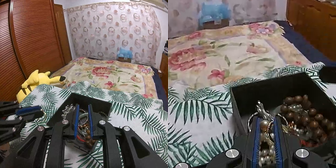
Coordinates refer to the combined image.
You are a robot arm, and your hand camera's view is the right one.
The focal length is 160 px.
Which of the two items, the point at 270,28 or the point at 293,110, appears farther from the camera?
the point at 270,28

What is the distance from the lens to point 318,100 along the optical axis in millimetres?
240

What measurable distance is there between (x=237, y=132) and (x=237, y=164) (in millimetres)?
170

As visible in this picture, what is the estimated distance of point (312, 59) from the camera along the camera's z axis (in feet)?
3.18

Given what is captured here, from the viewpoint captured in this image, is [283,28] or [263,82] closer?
[263,82]

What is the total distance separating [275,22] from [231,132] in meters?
1.35

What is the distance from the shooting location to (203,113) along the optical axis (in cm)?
27.1

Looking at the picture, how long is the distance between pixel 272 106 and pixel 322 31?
61.55 inches

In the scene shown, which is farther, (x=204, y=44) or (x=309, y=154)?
(x=204, y=44)

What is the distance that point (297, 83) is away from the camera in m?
0.27

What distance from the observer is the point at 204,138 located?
232 mm

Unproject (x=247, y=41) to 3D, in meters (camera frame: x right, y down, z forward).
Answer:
(-0.032, -0.304, 1.150)

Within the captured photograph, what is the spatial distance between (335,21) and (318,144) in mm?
1486

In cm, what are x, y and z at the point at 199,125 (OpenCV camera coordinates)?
(-8.6, 6.7, 25.0)

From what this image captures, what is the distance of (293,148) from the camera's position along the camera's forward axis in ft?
0.28

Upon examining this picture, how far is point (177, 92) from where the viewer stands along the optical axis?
614 millimetres

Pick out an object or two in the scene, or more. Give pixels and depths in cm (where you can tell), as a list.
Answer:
- wooden bead bracelet (308, 117)
- black box (267, 89): 25.4 cm

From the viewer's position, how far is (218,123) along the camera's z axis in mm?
256
